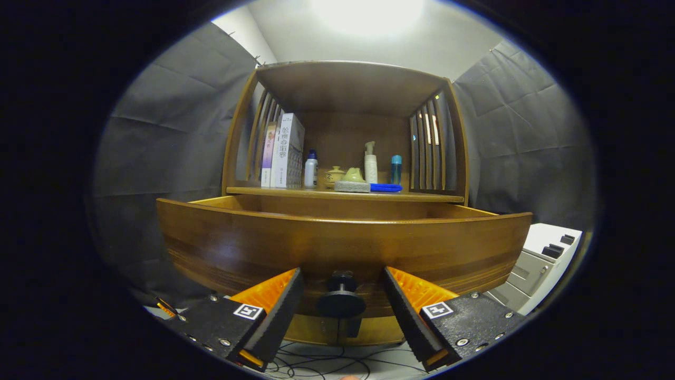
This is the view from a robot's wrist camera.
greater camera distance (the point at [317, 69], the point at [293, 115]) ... the point at [293, 115]
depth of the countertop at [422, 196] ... 317 mm
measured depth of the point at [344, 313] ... 101 mm
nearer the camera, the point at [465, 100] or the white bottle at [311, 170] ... the white bottle at [311, 170]
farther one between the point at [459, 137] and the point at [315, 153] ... the point at [315, 153]
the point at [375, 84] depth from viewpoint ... 401 mm
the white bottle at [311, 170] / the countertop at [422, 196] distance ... 332 mm
